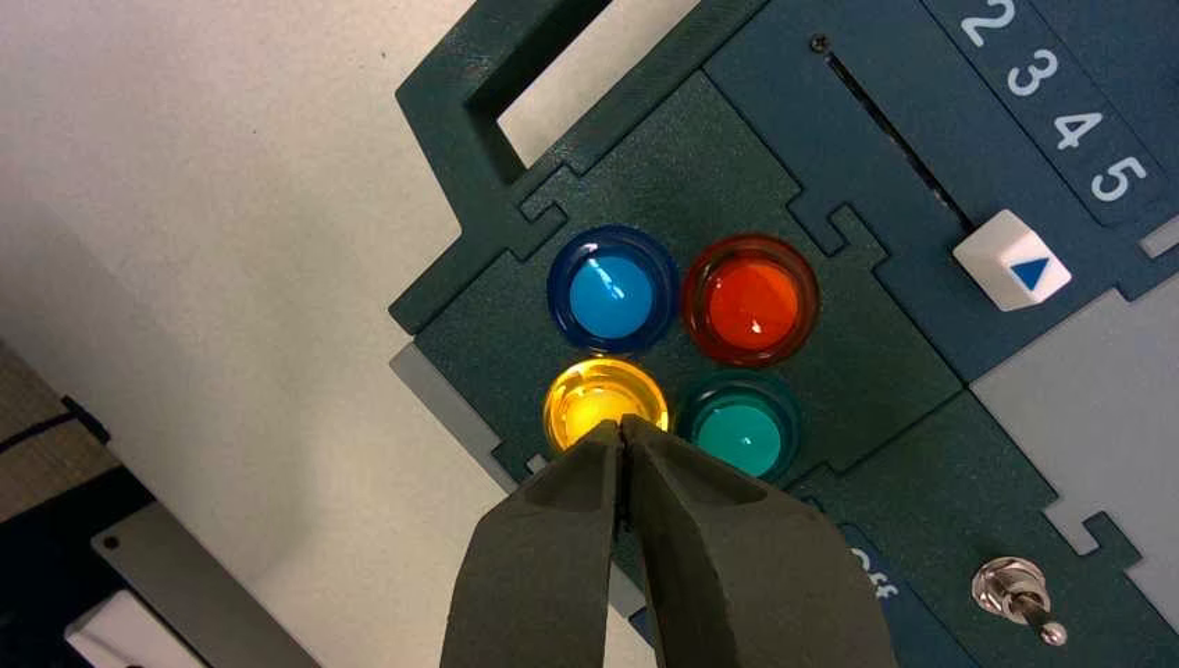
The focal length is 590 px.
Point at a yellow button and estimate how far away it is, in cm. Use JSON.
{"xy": [604, 388], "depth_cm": 14.9}
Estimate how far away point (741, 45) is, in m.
0.133
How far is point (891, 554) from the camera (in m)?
0.153
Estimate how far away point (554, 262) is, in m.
0.148
